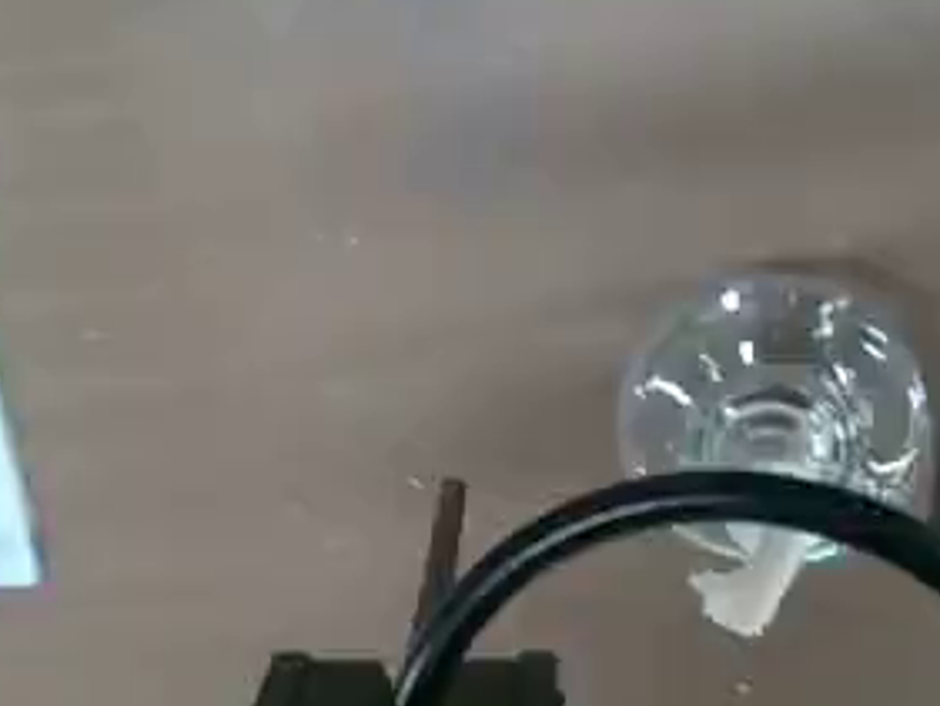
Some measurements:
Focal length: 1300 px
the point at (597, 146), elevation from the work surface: 0.0 cm.
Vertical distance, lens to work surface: 35.9 cm.
